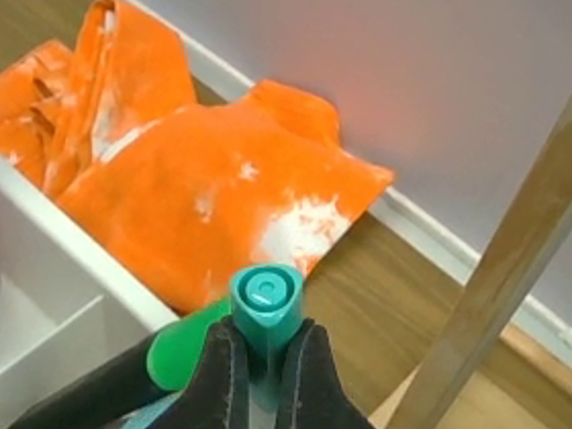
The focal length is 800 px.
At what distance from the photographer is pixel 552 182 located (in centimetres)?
24.7

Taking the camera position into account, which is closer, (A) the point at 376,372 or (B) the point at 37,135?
(A) the point at 376,372

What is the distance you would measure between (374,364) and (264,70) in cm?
28.3

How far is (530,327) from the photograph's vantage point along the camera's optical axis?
0.60 m

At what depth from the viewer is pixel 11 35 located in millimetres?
705

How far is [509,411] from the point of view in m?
0.52

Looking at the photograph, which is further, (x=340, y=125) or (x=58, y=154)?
(x=340, y=125)

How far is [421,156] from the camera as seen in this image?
0.62 meters

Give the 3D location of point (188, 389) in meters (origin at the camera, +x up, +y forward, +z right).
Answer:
(-0.024, 0.108, -0.013)

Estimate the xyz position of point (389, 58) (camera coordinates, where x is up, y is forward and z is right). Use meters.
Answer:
(0.114, 0.589, 0.076)

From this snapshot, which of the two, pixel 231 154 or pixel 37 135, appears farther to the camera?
pixel 37 135

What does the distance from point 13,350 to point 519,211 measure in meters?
0.19

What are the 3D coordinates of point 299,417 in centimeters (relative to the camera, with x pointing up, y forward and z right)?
(-2.5, 9.9, 0.2)

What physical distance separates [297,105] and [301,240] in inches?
5.45

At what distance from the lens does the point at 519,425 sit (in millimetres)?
518

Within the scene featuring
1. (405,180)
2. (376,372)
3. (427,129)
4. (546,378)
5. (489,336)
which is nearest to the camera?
(489,336)

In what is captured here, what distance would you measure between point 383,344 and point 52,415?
0.35 meters

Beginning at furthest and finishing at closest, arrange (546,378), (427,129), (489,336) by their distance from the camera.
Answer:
(427,129), (546,378), (489,336)

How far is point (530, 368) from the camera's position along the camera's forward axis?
1.670 ft

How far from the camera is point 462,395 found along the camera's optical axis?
20.73 inches

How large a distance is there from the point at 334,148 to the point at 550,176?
399 millimetres

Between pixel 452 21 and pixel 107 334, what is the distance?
1.179 feet

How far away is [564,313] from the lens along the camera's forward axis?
59.5 centimetres
